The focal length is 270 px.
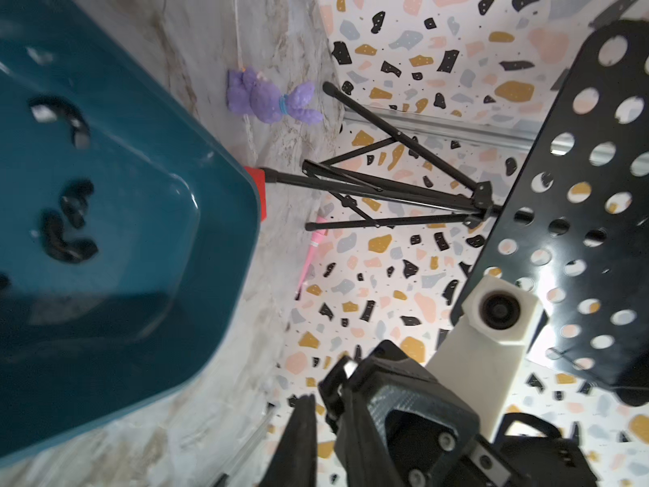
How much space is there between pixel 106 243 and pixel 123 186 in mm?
37

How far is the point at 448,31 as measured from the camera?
42.3 centimetres

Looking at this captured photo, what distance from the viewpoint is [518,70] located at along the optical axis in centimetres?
44.6

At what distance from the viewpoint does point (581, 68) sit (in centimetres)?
28.8

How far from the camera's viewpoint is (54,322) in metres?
0.171

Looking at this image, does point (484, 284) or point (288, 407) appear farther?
point (288, 407)

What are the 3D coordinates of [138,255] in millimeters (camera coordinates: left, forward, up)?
(143, 214, -9)

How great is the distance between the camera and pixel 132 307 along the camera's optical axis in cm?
22.0

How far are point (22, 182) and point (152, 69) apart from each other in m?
0.104

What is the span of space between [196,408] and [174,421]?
3.8 cm

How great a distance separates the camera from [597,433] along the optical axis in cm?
55.2

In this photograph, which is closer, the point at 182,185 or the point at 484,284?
the point at 484,284

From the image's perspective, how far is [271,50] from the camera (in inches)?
12.57

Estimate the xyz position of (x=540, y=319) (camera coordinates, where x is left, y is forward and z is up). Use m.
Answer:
(-0.121, 0.148, -0.040)

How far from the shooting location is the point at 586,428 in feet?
1.827

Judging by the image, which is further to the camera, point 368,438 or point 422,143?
point 422,143

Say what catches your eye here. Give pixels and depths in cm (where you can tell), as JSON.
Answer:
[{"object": "purple toy", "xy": [268, 98], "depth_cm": 25.0}, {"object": "red block", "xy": [260, 184]}, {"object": "small black wing nut", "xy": [79, 208], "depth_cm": 16.6}]

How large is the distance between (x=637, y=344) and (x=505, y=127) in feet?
1.417
